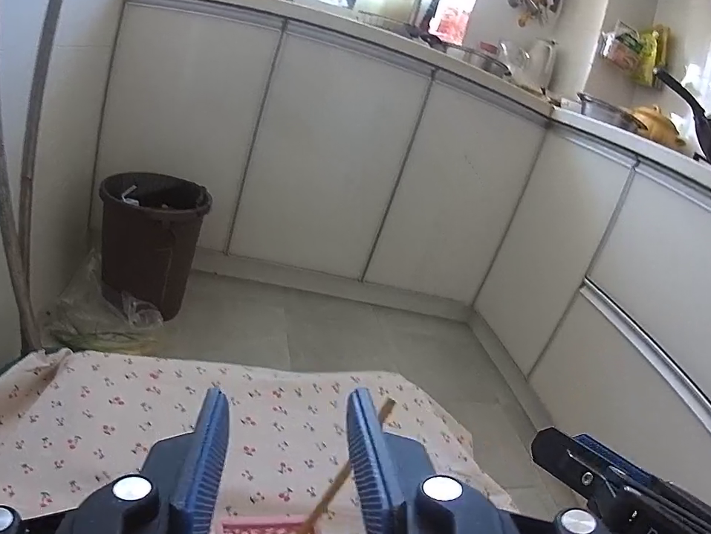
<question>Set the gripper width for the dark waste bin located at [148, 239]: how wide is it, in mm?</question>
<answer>About 214 millimeters</answer>
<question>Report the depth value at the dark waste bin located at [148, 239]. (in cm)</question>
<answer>About 92.3 centimeters</answer>
